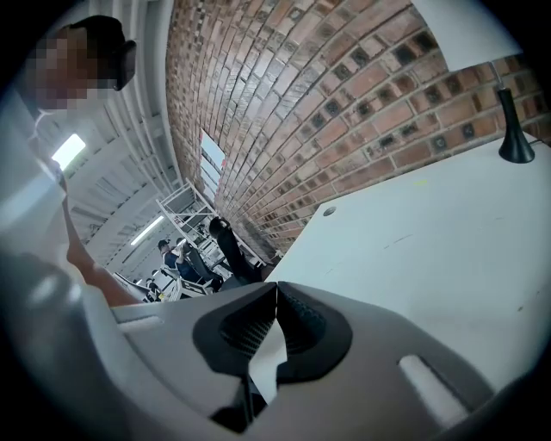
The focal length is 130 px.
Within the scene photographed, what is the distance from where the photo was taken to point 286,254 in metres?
0.453

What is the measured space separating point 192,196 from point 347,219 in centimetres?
276.0

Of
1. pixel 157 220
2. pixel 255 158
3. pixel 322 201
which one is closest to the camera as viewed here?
pixel 322 201

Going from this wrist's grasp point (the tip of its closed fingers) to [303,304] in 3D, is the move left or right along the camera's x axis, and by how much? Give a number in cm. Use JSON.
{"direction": "right", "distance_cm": 2.3}

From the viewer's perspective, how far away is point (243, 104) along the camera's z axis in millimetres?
473

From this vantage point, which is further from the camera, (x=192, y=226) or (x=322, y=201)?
(x=192, y=226)

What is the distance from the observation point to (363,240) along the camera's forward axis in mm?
253

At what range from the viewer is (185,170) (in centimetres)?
174.8

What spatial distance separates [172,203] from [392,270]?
2.575 meters

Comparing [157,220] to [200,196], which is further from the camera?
[157,220]

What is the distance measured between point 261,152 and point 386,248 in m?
0.647

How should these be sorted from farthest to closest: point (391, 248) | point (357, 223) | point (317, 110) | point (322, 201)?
point (322, 201) > point (317, 110) > point (357, 223) > point (391, 248)

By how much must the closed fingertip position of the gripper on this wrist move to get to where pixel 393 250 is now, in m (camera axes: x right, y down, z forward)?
(0.213, 0.003, 0.073)

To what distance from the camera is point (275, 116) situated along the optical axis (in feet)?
1.444

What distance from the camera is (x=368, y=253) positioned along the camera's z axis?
8.62 inches

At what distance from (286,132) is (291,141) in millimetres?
44

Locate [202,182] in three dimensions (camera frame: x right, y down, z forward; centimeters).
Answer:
(-98.1, -47.8, 153.9)

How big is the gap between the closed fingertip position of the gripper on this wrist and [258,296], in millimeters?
27

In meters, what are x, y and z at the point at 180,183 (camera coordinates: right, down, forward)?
(-2.454, -0.875, 2.782)

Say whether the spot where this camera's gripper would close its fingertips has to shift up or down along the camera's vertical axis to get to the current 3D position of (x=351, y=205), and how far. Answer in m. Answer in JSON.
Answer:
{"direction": "up", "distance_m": 0.097}

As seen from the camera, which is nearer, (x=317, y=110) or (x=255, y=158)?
(x=317, y=110)

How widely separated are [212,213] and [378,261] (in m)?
2.210

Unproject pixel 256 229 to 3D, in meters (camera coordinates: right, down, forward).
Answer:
(-0.220, 0.121, 1.388)

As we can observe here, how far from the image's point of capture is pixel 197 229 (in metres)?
2.038

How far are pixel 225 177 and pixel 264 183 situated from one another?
0.479 metres

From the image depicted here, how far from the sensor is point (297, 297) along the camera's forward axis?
0.260 ft

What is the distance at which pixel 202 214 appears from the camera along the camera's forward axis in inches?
77.38
